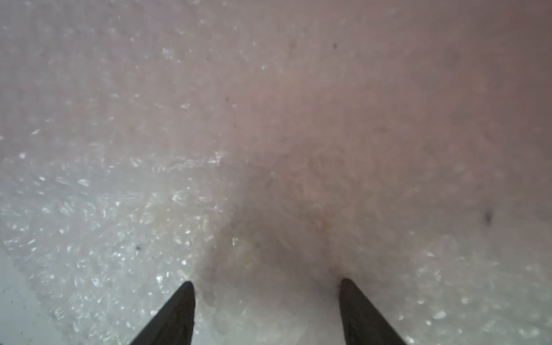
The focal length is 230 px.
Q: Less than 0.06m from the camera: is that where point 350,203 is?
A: nope
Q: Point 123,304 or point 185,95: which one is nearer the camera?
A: point 185,95
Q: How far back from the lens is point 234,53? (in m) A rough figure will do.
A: about 0.09m
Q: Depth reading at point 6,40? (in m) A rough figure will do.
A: about 0.10m
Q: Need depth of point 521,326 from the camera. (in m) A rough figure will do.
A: about 0.10m
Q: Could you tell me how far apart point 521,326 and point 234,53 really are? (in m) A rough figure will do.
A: about 0.15m
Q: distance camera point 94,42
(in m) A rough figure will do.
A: about 0.09m
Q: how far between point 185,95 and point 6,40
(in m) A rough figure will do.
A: about 0.09m
